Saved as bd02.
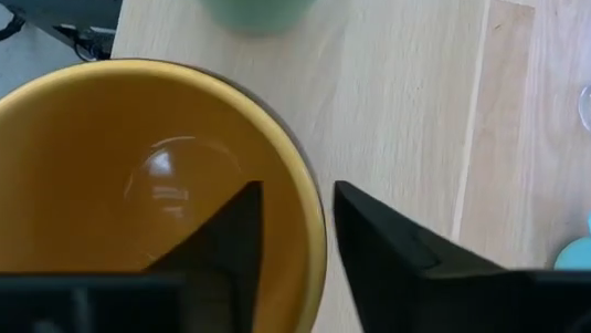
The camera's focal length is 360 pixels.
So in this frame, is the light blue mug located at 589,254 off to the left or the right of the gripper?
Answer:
right
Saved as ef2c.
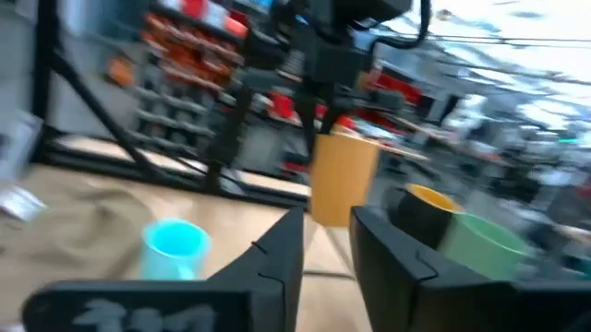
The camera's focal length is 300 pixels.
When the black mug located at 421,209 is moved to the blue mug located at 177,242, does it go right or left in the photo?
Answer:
left
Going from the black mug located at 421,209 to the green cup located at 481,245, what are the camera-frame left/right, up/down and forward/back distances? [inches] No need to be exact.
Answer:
right: 1 in, down: 1 in, back: 4 in
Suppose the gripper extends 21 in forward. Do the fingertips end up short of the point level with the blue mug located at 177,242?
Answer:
no
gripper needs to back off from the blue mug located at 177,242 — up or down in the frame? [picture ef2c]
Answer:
up
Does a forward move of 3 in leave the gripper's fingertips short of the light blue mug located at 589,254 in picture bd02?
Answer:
yes
